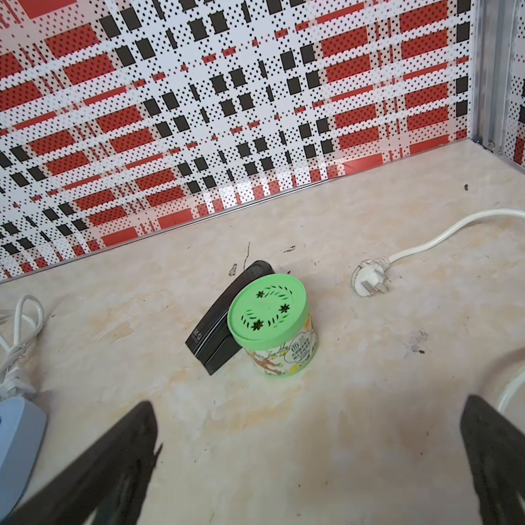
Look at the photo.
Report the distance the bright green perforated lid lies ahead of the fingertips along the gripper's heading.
13.2 centimeters
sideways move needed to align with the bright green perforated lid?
left by 2.7 centimeters
